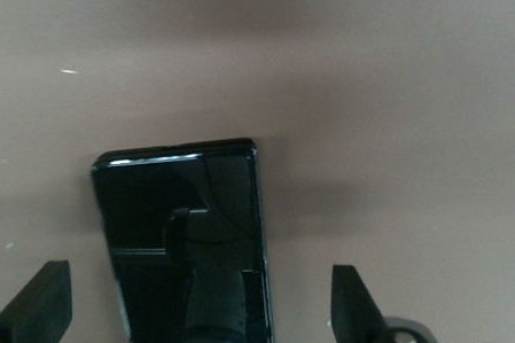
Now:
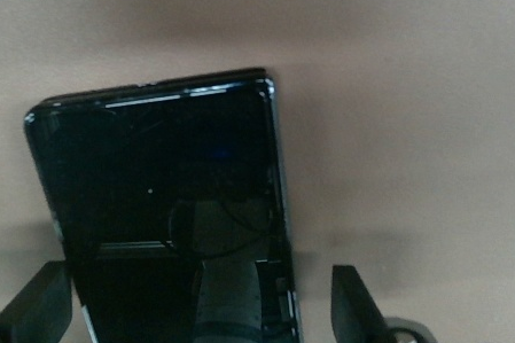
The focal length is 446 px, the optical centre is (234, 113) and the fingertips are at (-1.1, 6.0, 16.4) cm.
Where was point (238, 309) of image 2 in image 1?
[223, 314]
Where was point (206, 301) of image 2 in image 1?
[195, 307]
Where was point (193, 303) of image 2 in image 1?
[183, 308]
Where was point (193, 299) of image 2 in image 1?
[183, 305]
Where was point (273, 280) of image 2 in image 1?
[257, 288]
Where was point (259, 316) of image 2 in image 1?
[244, 321]
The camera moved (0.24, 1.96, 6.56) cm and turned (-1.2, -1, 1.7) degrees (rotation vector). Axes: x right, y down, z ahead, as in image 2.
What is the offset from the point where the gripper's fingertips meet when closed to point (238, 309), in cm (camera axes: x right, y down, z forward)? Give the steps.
Same point in image 1: (223, 314)
Lens distortion: small
Corrected for the turn = (223, 314) rotated by (1.2, 1, -1.7) degrees = (237, 303)
Shift in y = 303 - 309 = -6 px, too small to triangulate
Estimated depth ≈ 14.7 cm
Right of the camera = (x - centre x) * depth / focal length = (238 - 234) * 14.7 / 446 = 0.1 cm
Down from the camera = (y - centre y) * depth / focal length = (309 - 113) * 14.7 / 446 = 6.5 cm
From the fingertips = (right, down, depth) - fingertips = (0.1, 6.5, 14.7) - (-1.1, 6.0, 16.4) = (1.2, 0.5, -1.7) cm
Between the fingers? yes
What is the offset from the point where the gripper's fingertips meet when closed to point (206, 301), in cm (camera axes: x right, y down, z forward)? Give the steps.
Same point in image 1: (195, 307)
Lens distortion: small
Corrected for the turn = (195, 307) rotated by (1.2, 1, -1.7) degrees = (209, 297)
Shift in y = 297 - 301 = -4 px, too small to triangulate
Estimated depth ≈ 14.6 cm
Right of the camera = (x - centre x) * depth / focal length = (206 - 234) * 14.6 / 446 = -0.9 cm
Down from the camera = (y - centre y) * depth / focal length = (301 - 113) * 14.6 / 446 = 6.2 cm
From the fingertips = (right, down, depth) - fingertips = (-0.9, 6.2, 14.6) - (-1.1, 6.0, 16.4) = (0.2, 0.2, -1.8) cm
Between the fingers? yes
